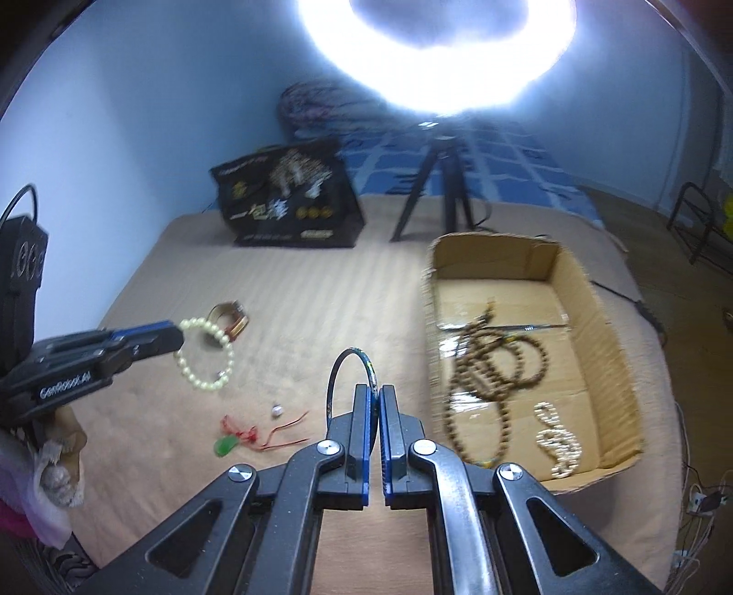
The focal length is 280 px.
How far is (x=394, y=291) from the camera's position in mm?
343

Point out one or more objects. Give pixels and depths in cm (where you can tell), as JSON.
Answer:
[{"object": "pearl string", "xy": [559, 446]}, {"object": "cardboard box", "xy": [591, 293], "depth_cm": 22.6}, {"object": "thin blue bangle", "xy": [348, 375]}]

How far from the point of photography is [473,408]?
230mm

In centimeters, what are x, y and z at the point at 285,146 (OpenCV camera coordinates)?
(-11.5, -23.8, 32.6)

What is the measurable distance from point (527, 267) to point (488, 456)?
0.234 metres

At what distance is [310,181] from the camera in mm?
361

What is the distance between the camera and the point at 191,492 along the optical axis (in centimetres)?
20.5

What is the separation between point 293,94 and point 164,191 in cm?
63.2

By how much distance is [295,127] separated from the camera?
0.926m

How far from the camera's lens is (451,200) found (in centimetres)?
29.8

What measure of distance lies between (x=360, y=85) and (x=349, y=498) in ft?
3.698

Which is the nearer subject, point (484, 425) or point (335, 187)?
point (484, 425)

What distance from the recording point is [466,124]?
0.859 m

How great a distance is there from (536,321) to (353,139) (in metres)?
0.883

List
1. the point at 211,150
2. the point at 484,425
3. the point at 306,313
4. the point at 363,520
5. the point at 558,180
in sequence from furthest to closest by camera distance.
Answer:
the point at 211,150
the point at 558,180
the point at 306,313
the point at 484,425
the point at 363,520

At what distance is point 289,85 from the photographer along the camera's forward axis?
760 mm

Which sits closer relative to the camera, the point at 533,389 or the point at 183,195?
the point at 533,389

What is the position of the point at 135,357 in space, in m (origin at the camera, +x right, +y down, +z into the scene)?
(-0.141, 0.024, 0.126)
